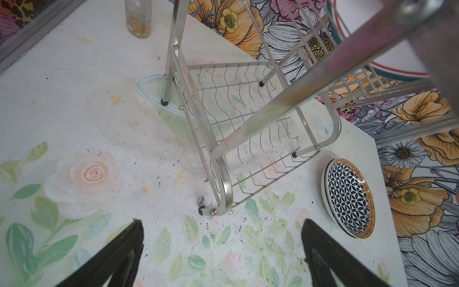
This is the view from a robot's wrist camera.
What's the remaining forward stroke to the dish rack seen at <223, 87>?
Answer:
Roughly 0.389 m
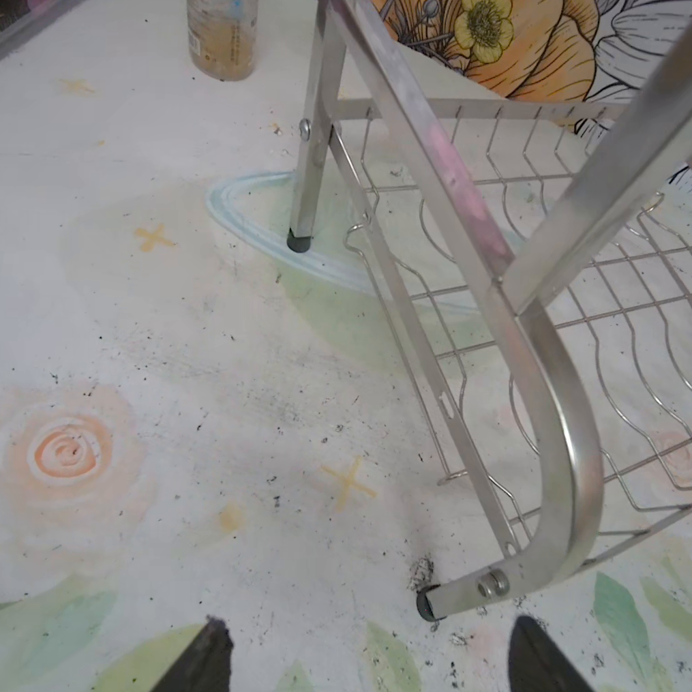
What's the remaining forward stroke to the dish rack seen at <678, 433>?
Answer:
Roughly 0.223 m
